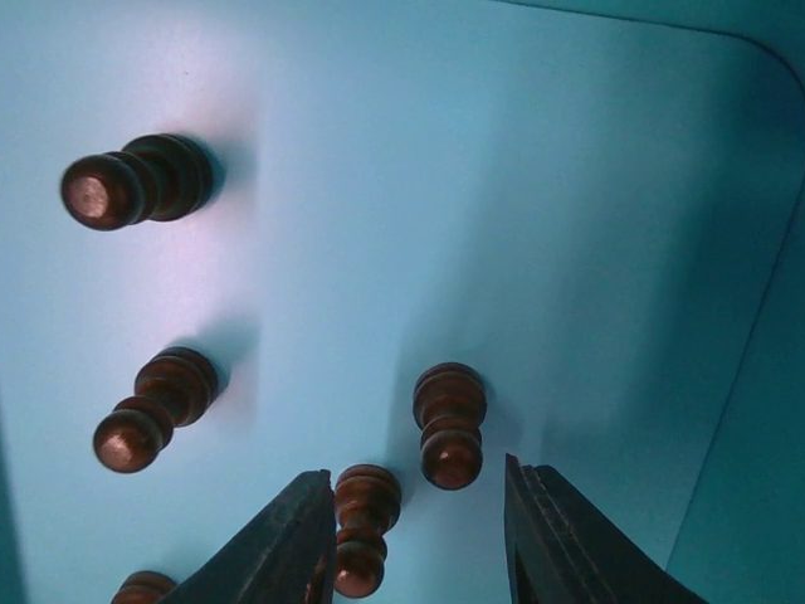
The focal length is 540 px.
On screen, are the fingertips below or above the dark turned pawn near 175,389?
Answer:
Below.
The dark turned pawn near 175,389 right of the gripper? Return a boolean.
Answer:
false
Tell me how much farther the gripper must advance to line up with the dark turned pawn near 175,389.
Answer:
Approx. 0.015 meters.
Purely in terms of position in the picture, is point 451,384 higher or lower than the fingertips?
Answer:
Higher.
